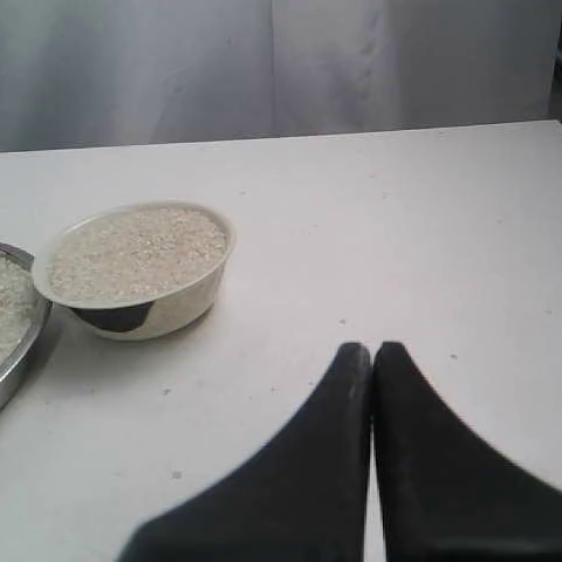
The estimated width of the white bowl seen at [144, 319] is 118 mm.
